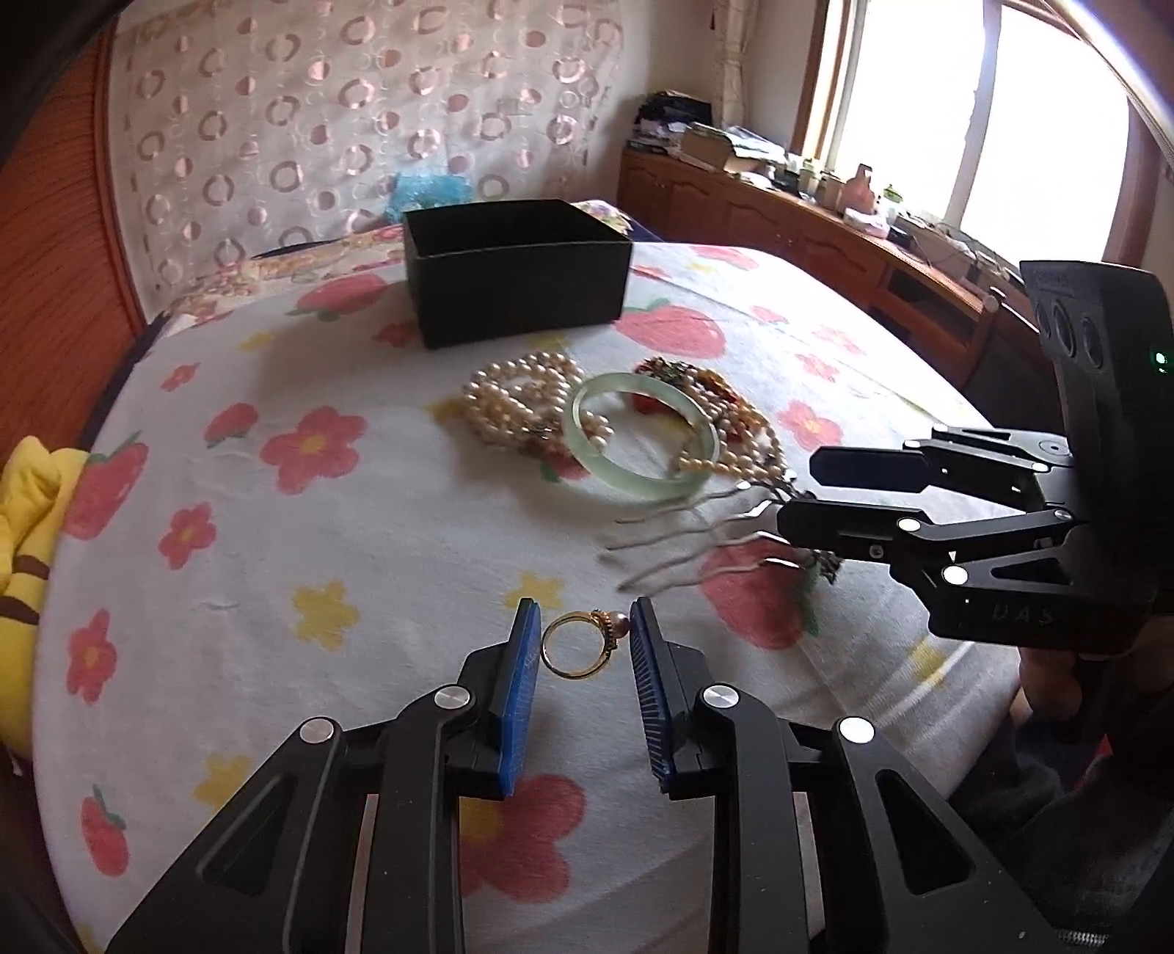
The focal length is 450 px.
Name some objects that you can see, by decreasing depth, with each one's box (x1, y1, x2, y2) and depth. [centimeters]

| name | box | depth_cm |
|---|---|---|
| blue plastic bag | [386, 175, 474, 224] | 153.9 |
| cardboard box | [679, 128, 762, 173] | 135.0 |
| pink bottle | [840, 164, 876, 215] | 111.3 |
| wooden cabinet | [619, 152, 989, 387] | 89.9 |
| black open box | [404, 200, 632, 349] | 21.2 |
| white pearl necklace | [636, 358, 793, 485] | 20.5 |
| white pearl necklace | [464, 352, 614, 456] | 18.9 |
| light green jade bangle | [562, 372, 718, 501] | 17.5 |

